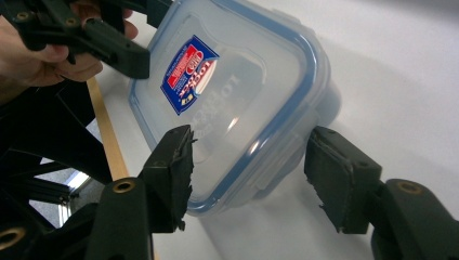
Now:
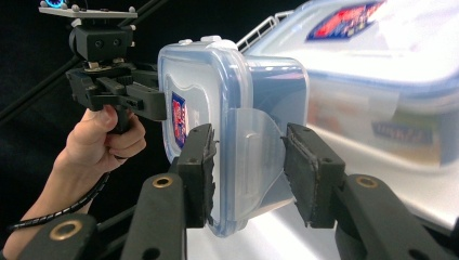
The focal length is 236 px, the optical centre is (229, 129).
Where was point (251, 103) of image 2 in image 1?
moved
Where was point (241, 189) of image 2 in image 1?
moved
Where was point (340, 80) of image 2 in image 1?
out of view
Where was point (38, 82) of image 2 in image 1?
out of view
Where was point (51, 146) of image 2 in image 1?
out of view
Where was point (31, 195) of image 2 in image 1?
out of view
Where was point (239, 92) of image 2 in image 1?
moved
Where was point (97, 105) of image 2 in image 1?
moved
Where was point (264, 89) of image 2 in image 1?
moved
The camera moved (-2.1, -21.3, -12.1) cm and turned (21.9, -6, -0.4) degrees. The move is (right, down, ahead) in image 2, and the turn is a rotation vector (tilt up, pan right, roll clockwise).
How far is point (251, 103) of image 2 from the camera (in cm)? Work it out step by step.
In image 1: it moved, so can't triangulate
Depth by eye ≈ 9.3 cm
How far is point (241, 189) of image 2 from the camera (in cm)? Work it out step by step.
In image 1: it moved, so can't triangulate
Depth by eye ≈ 9.9 cm
